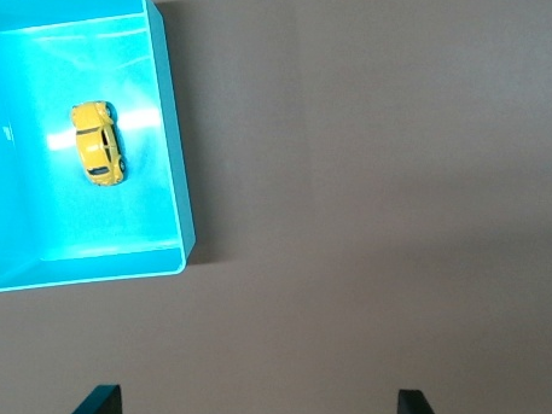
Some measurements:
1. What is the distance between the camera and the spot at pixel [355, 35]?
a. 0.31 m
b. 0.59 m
b
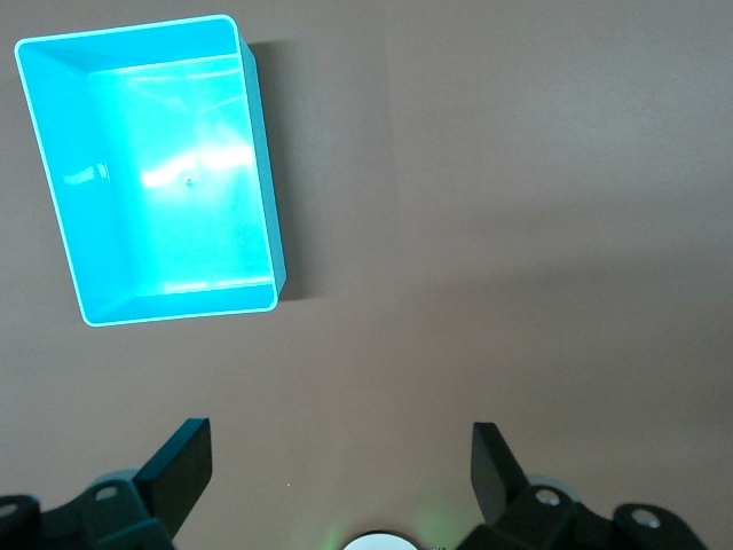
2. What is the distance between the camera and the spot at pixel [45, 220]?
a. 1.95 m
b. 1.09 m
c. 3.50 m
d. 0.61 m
d
